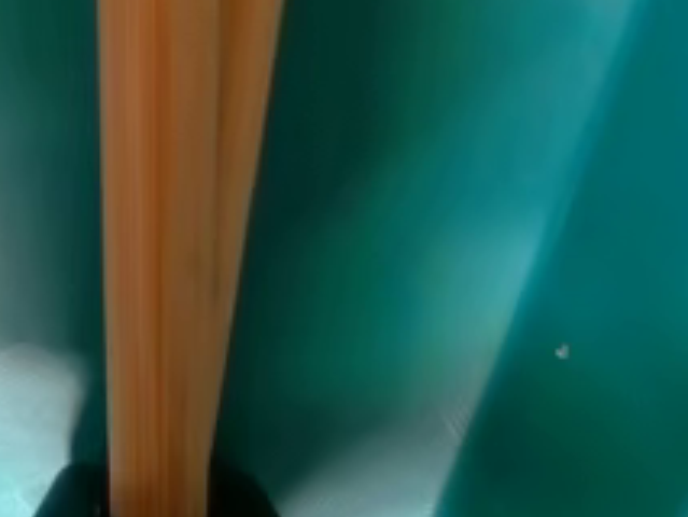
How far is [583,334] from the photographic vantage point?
0.282 ft

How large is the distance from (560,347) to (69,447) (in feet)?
0.143

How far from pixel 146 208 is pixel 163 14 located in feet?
0.046

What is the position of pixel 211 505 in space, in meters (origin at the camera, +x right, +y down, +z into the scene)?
(-0.011, 0.020, 0.088)

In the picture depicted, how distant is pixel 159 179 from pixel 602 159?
0.109ft

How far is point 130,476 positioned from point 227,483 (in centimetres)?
1.2

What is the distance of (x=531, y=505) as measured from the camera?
3.65 inches

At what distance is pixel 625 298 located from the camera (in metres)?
0.083

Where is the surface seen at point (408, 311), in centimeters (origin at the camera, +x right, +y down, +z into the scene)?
(0.5, 0.4, 8.8)

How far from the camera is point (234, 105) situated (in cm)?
7.2

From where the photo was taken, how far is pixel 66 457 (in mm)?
96

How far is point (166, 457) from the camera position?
0.080 m

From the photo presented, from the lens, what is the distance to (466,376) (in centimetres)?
9.2

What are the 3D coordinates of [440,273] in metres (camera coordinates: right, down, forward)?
(0.007, 0.001, 0.087)

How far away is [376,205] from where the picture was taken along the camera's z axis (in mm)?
83

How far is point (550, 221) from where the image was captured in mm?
85

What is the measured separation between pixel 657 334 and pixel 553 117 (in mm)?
17

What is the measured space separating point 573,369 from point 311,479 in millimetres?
26
